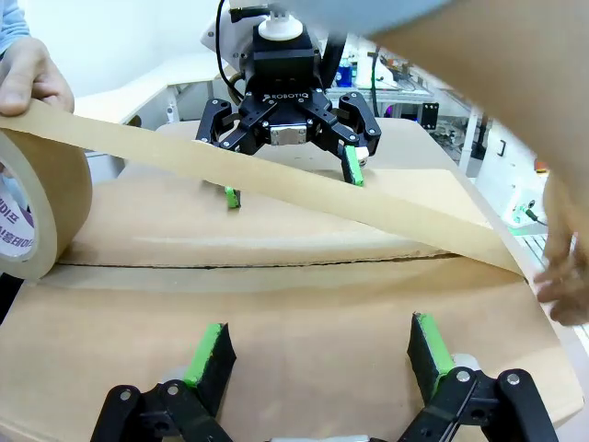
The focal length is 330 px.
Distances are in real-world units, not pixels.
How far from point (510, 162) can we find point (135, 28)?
103.34 inches

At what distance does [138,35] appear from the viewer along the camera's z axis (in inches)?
79.73

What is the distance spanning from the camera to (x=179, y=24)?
2.271 metres

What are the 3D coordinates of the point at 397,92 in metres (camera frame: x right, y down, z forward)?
(0.454, -0.688, 1.432)

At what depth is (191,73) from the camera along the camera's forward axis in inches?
63.08

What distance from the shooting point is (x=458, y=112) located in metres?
2.857

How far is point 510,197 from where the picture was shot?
579 millimetres

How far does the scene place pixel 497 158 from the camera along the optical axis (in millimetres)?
571

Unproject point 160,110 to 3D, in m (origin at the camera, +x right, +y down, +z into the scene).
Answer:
(-1.194, -1.084, 2.512)

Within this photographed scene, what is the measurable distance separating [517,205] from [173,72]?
187.5 centimetres

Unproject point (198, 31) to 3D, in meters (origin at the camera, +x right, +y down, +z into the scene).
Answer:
(-0.867, -1.733, 2.340)

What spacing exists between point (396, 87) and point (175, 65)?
1449mm

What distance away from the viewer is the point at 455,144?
2.483m

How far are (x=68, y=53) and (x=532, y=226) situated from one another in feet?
7.376

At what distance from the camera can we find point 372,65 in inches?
52.09

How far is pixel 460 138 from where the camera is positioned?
101.87 inches

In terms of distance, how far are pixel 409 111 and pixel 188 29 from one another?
1983mm
